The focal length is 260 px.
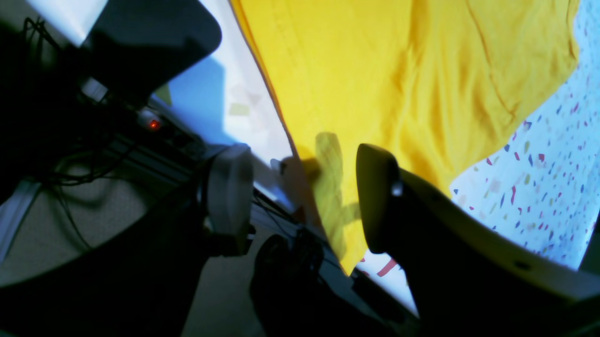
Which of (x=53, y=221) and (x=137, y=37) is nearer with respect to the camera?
(x=137, y=37)

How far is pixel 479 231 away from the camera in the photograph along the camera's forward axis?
0.201 feet

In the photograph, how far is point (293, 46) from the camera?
0.389ft

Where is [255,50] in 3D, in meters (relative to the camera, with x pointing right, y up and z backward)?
(-0.020, 0.051, -0.111)

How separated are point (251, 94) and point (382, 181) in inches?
2.68

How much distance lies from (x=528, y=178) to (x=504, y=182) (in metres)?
0.055

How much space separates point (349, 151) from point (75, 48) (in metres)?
0.122

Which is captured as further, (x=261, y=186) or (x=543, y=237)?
(x=543, y=237)

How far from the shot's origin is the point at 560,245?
0.369m

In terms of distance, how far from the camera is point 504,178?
25.0 cm

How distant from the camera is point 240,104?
0.370ft

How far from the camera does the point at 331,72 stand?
0.428ft

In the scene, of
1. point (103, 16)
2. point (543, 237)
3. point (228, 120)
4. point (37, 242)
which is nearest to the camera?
point (103, 16)

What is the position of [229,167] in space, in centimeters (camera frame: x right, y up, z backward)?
(-2.3, 0.0, -8.4)

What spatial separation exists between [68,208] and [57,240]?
92mm

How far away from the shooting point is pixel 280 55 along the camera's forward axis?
0.116m

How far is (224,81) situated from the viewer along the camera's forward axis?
107 millimetres
